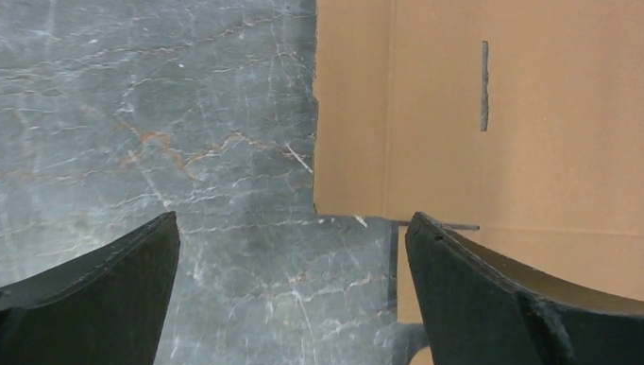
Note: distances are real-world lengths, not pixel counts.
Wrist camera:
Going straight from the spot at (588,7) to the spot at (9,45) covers 36.8 centimeters.
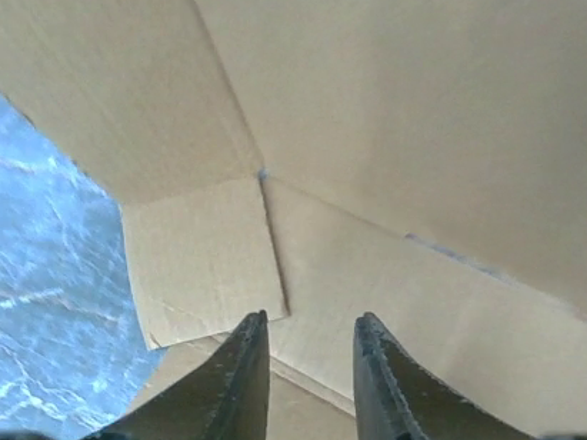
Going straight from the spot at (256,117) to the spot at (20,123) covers 12.9 centimeters.
